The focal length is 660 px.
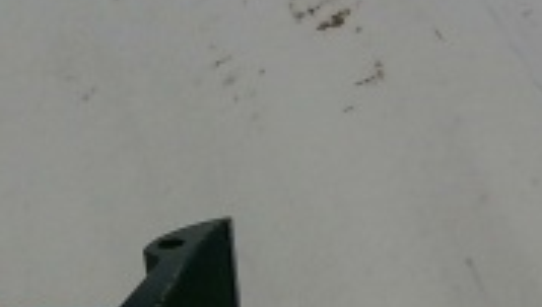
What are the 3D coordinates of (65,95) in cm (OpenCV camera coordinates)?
(-9.3, -2.6, 33.5)

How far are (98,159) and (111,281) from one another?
0.057 meters

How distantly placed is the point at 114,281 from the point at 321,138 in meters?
0.108

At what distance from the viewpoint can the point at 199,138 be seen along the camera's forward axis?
30.7 centimetres

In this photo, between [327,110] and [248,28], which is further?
[248,28]

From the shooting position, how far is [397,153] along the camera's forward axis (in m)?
0.276

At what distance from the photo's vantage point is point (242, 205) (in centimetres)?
29.0

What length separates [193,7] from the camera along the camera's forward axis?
330 mm

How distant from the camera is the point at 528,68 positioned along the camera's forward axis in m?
0.271

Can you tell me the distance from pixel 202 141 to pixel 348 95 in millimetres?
68

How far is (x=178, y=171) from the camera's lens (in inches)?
11.99

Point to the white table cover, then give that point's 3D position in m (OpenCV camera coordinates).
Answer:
(485, 37), at (0.093, -0.051, 0.281)

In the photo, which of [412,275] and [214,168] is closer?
[412,275]

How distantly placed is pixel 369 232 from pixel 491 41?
99 mm

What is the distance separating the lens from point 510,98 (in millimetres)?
269

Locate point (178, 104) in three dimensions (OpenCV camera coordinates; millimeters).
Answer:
(-40, -21, 316)

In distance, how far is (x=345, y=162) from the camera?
0.282m
